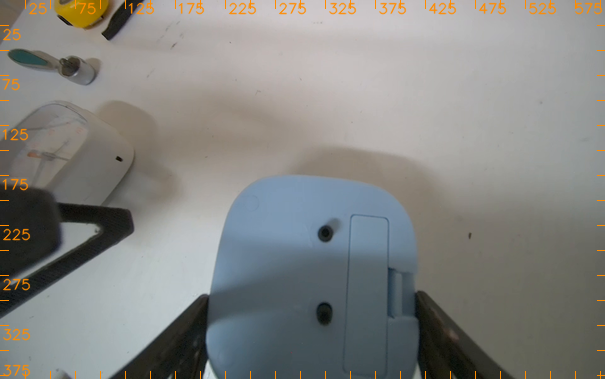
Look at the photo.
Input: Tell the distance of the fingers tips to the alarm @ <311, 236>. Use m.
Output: approximately 0.033 meters
